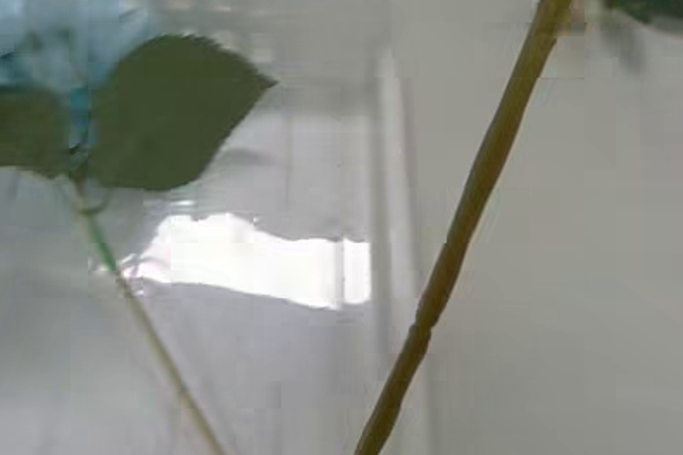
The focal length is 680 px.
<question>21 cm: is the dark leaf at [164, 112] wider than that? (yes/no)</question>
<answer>No</answer>
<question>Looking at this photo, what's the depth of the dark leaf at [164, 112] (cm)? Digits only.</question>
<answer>37.0</answer>
